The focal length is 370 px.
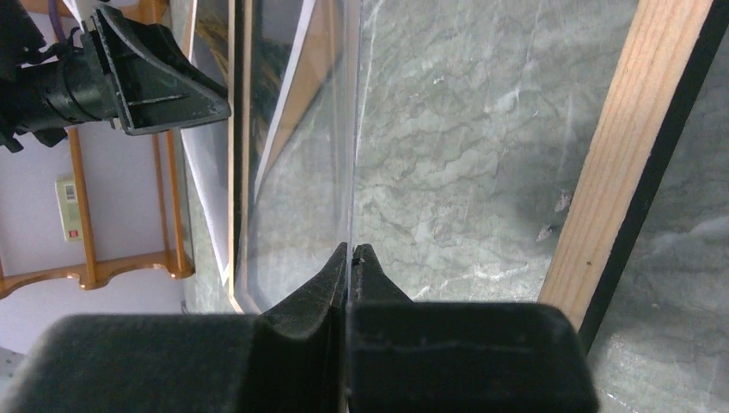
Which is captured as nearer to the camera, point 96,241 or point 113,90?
point 113,90

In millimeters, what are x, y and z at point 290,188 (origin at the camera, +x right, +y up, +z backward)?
(-69, 14, -319)

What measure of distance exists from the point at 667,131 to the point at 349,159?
169mm

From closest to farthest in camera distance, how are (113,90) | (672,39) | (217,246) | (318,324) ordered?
(318,324)
(672,39)
(113,90)
(217,246)

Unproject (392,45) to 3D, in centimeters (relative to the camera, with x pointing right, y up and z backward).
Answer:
(1.1, 8.5, -19.8)

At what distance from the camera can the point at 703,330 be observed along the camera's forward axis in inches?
4.19

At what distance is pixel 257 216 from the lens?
388 millimetres

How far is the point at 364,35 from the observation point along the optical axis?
0.216m

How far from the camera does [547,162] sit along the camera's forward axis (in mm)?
138

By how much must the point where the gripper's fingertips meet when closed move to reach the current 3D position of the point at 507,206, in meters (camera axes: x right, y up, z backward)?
(0.062, 0.018, -0.004)

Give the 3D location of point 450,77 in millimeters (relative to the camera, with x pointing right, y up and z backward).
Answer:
(36, 58, -170)

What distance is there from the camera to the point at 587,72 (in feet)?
0.405

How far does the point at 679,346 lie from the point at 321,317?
0.111 meters

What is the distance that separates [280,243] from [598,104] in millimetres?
286

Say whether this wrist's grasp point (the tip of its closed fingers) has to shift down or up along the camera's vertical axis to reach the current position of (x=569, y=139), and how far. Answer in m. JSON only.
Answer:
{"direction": "up", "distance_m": 0.042}

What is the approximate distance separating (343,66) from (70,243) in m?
0.736

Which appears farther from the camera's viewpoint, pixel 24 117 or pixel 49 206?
pixel 49 206

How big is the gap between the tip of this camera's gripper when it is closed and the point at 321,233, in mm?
135

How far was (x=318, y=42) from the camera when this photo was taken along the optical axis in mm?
247

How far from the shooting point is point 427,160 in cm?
18.6

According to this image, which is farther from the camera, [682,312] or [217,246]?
[217,246]

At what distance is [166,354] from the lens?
0.031 m

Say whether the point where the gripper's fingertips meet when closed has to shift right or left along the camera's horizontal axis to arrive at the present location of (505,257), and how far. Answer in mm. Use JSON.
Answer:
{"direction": "right", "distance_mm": 62}

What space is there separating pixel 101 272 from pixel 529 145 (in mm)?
782

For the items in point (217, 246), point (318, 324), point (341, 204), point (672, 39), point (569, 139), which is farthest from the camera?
point (217, 246)

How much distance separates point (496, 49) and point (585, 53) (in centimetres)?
3.5

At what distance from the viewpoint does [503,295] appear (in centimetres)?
15.9
